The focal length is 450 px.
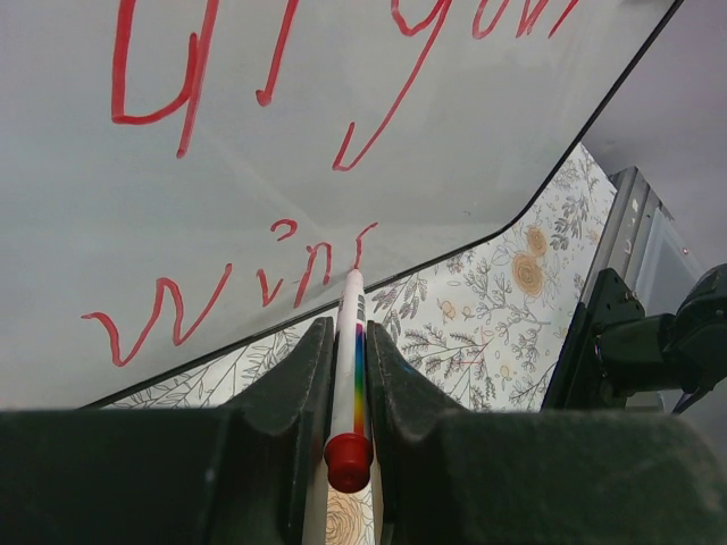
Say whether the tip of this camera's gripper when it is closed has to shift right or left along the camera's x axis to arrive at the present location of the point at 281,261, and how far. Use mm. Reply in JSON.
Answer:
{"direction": "left", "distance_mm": 27}

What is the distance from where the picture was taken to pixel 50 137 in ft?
0.290

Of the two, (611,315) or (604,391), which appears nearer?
(604,391)

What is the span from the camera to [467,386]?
0.314 m

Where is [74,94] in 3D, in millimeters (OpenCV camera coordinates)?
(-54, -35, 85)

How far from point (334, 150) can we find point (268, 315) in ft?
0.295

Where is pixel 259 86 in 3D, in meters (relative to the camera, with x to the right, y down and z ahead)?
(-0.023, -0.046, 0.107)

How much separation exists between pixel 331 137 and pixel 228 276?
62mm

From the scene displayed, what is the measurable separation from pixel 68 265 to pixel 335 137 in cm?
8.2

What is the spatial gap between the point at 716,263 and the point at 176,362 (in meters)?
0.691

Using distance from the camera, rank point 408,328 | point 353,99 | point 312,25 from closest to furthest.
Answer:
point 312,25 < point 353,99 < point 408,328

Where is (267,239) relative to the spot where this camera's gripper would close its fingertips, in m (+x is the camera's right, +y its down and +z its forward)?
(-0.029, -0.031, 0.007)

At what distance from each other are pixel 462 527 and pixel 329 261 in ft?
0.540

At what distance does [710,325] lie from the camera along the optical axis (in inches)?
11.94

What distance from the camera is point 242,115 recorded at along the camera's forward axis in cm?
11.1

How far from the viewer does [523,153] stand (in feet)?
0.722

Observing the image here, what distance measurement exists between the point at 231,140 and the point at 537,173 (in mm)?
194

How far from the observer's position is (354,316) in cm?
15.1

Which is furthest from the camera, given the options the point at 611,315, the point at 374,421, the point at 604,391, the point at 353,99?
the point at 611,315

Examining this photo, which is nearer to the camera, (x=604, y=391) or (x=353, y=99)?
(x=353, y=99)

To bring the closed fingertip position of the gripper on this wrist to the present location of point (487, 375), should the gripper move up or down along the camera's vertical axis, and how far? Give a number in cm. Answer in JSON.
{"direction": "down", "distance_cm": 5.5}

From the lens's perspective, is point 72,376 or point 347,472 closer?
point 347,472

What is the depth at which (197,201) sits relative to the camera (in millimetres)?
124

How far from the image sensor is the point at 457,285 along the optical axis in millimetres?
338

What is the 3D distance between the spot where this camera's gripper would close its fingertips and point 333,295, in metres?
0.077

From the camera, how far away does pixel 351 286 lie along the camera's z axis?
0.182 m

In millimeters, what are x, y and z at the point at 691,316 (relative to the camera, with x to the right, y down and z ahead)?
(244, 29, 319)
